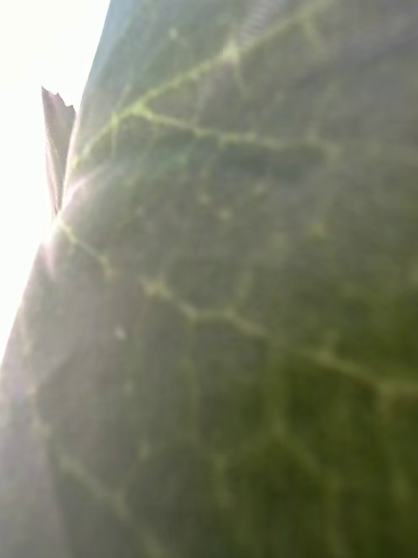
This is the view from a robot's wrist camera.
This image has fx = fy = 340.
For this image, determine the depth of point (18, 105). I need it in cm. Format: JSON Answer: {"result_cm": 19.5}
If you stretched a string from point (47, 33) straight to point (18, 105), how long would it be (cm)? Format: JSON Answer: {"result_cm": 4.4}
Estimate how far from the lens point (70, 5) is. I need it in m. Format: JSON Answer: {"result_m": 0.193}
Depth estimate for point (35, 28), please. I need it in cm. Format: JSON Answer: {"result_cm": 19.3}
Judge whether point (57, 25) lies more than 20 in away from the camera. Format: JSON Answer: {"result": false}
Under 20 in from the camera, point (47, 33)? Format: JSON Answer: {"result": true}
